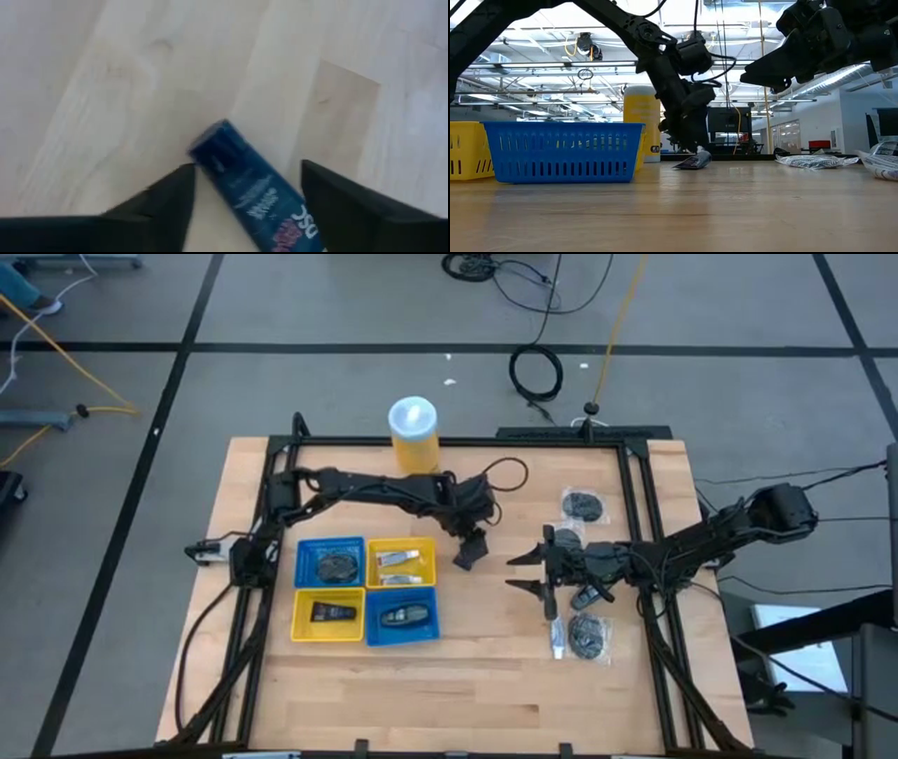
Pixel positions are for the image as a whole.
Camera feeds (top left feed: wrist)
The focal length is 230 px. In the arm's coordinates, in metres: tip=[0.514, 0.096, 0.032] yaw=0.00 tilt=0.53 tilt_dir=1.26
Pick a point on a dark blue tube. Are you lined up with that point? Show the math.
Dark blue tube: pixel (253, 191)
Going straight down, the gripper lands at: (246, 168)
Gap right in the picture: about 0.002 m
Gap up in the picture: about -0.010 m
Picture right, in the arm's axes = (cos(yaw), sin(yaw)) = (cos(0.00), sin(0.00)) = (1.000, 0.000)
Picture up, in the arm's axes = (-sin(yaw), cos(yaw)) = (0.000, 1.000)
Move = gap right * picture right + gap up * picture up = 0.002 * (1.000, 0.000) + (-0.010) * (0.000, 1.000) = (0.002, -0.010) m
New position = tip + move = (0.514, 0.096) + (0.002, -0.010) = (0.516, 0.086) m
Distance to move = sqrt(0.002^2 + (-0.010)^2) = 0.010 m
Lined up (within 0.02 m)? 0.010 < 0.02, so yes
